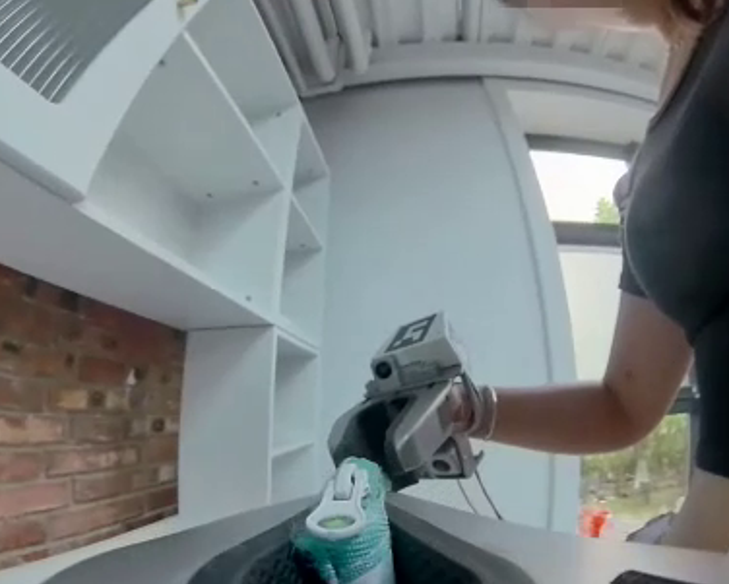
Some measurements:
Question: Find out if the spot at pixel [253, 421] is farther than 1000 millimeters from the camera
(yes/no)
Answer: no

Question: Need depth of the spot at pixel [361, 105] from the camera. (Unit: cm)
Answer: 144.2 centimeters

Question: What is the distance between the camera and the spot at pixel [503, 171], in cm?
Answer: 118.4 centimeters

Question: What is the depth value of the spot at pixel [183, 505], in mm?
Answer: 452 millimeters

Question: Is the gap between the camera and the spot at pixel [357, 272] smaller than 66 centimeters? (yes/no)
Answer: no

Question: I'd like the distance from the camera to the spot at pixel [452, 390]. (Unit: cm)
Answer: 23.5 centimeters

